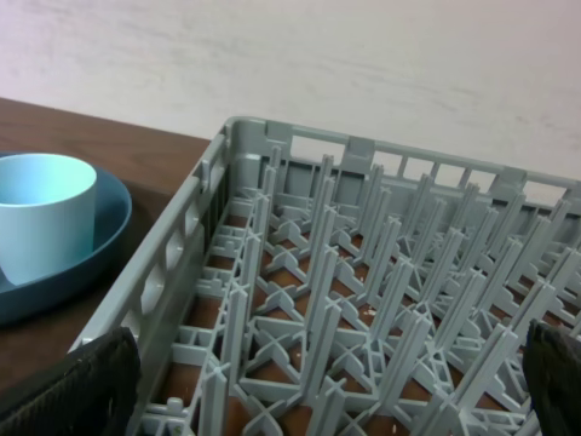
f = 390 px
What's the sideways correction so the jaws line up with the light blue cup at (28, 191)?
Answer: For the light blue cup at (28, 191): 0.220 m to the left.
